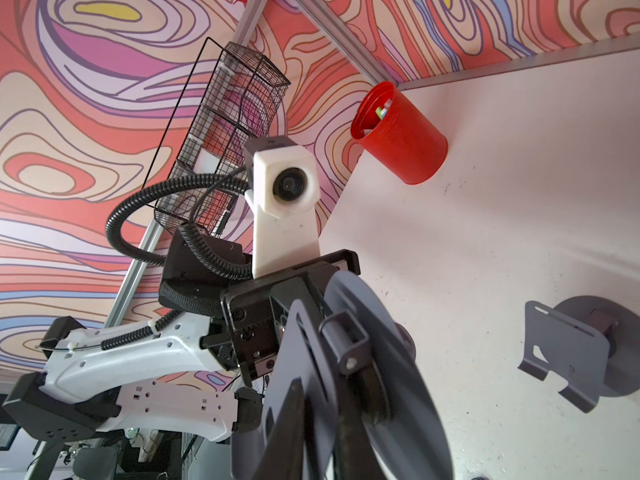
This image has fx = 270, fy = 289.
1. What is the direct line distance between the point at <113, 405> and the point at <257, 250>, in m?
approximately 0.346 meters
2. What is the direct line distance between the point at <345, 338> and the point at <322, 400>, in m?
approximately 0.020 meters
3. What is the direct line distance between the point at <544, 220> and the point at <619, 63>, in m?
approximately 0.206 meters
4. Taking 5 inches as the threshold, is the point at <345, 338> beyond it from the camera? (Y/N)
N
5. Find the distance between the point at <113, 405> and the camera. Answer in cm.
approximately 34.9 centimeters
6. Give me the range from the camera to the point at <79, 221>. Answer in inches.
approximately 22.9 inches
